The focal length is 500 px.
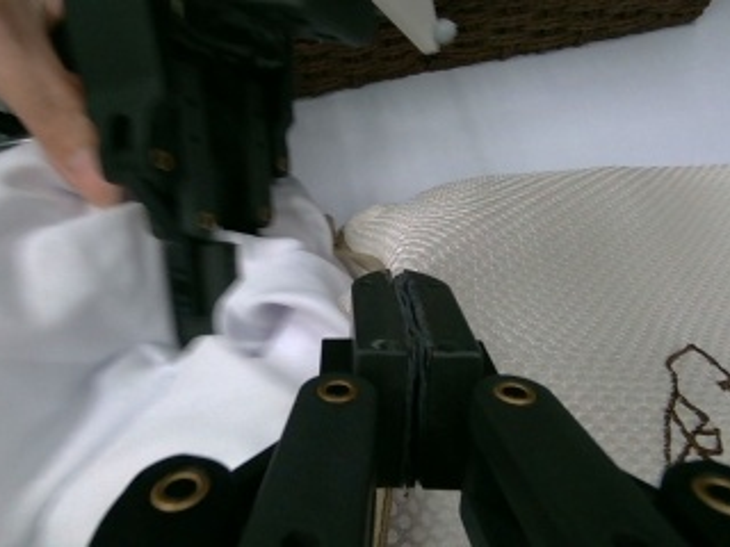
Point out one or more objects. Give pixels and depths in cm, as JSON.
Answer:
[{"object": "bag", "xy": [594, 263], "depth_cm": 25.3}]

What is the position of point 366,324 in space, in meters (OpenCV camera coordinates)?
(0.000, 0.009, 0.086)

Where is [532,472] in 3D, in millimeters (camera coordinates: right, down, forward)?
(18, 22, 55)

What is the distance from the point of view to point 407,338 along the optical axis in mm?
83

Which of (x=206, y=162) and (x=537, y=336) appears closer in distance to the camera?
(x=206, y=162)

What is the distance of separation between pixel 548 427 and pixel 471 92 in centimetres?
29.1

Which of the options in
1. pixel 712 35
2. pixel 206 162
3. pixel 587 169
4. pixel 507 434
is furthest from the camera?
pixel 712 35

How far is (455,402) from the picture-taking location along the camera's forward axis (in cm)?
7.7

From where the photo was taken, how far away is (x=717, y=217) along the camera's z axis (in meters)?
0.263

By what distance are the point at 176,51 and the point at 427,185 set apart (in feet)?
0.556

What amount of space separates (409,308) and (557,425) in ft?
0.121

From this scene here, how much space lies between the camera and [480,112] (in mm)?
308

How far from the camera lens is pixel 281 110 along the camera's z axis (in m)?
0.187

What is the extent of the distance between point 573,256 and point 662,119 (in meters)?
0.115

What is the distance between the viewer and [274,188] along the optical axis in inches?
7.70

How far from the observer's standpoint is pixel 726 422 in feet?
0.711

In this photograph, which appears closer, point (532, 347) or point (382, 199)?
point (532, 347)

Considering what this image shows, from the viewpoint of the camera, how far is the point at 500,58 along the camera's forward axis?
32.5 cm
